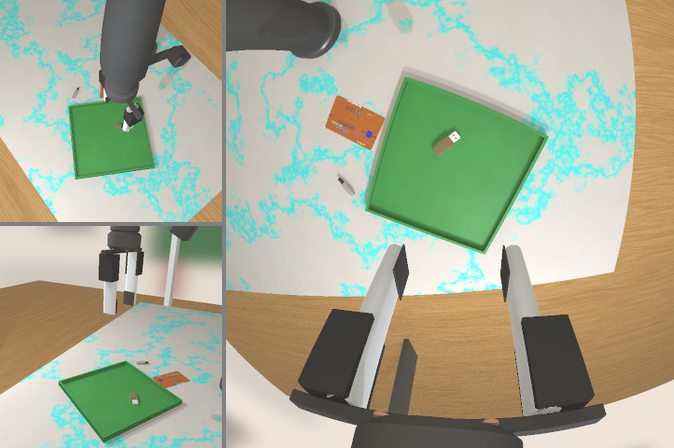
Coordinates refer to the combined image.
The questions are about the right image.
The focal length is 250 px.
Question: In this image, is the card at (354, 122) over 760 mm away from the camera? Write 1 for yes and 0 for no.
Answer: 0

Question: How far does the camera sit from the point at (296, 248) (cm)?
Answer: about 45.8 cm

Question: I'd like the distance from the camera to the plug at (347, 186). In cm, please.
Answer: about 37.1 cm

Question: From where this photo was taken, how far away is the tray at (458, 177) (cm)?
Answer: about 35.7 cm

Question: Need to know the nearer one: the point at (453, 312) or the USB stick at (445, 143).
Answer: the USB stick at (445, 143)

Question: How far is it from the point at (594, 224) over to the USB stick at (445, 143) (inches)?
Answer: about 11.0 in

